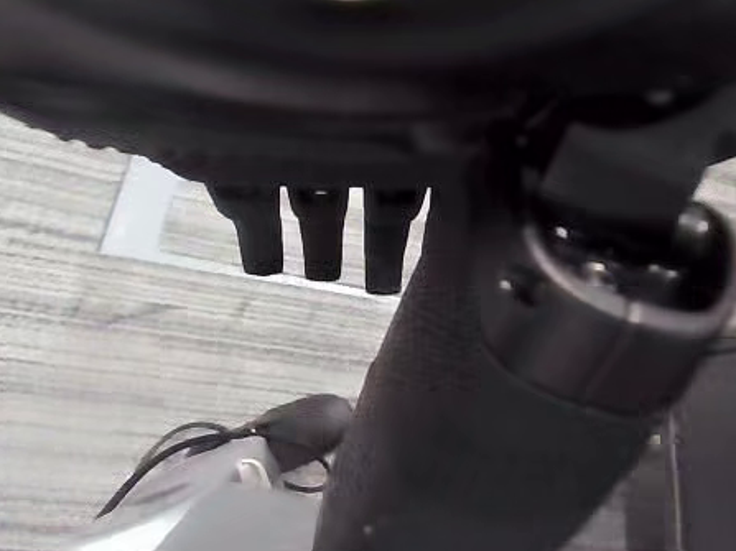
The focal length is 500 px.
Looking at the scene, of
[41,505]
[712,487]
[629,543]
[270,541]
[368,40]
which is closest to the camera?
[368,40]

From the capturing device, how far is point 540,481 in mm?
66

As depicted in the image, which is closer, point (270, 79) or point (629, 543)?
point (270, 79)

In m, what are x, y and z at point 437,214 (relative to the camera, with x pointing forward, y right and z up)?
(0.069, 0.010, 0.009)

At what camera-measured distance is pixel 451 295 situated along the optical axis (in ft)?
0.216

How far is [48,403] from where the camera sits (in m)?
0.545

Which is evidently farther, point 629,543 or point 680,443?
point 629,543

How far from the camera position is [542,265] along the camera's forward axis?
0.176ft

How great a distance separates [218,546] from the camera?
20.1cm

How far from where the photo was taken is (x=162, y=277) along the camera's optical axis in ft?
1.990

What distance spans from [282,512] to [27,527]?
1.484 ft

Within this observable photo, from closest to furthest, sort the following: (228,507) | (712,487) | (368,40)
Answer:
(368,40), (228,507), (712,487)

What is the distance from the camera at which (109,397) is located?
1.832 feet

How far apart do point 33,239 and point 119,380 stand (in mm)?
200

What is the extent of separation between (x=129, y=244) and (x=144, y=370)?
157 mm

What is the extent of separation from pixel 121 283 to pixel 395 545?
0.592 meters

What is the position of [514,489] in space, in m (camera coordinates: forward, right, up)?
(0.069, 0.021, -0.030)

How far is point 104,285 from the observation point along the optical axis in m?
0.591

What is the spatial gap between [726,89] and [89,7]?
2.43 inches

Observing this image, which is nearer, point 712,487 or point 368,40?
point 368,40

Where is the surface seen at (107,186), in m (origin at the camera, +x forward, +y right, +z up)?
(0.625, -0.326, 0.111)

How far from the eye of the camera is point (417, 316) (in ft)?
0.239

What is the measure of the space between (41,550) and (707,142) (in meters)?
0.656
